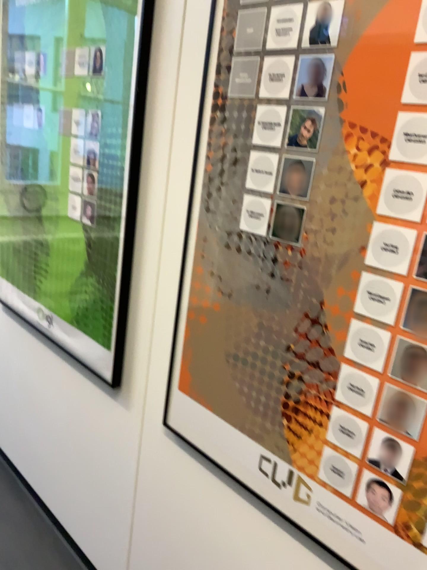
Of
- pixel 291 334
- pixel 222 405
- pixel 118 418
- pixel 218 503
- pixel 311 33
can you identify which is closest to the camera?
pixel 311 33

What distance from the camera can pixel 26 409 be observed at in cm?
203

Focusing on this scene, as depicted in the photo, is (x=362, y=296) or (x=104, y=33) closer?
(x=362, y=296)

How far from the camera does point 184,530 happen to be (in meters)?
1.32

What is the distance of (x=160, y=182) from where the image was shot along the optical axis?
4.02ft

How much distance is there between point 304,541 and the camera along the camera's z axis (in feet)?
3.35

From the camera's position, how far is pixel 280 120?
3.04ft

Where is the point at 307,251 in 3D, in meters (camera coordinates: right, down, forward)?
(0.18, -0.05, 0.91)

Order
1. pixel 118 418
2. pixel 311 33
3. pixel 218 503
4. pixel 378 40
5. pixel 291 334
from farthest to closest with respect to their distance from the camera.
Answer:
1. pixel 118 418
2. pixel 218 503
3. pixel 291 334
4. pixel 311 33
5. pixel 378 40

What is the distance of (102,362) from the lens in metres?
1.49

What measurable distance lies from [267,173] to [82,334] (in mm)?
887

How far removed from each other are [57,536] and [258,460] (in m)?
1.26

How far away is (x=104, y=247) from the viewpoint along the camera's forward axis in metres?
1.41

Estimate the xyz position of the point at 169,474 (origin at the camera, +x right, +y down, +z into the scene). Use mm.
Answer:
(-123, 549, 1339)

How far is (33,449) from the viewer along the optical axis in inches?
79.6

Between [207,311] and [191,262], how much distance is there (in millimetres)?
123

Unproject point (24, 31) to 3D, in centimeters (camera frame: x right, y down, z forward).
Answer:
(-63, -83, 160)

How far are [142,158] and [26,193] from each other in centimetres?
68

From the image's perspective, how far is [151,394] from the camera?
135 centimetres

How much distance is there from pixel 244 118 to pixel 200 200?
0.21 m

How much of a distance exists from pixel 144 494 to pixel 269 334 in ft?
2.48

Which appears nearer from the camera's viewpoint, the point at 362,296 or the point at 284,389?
the point at 362,296
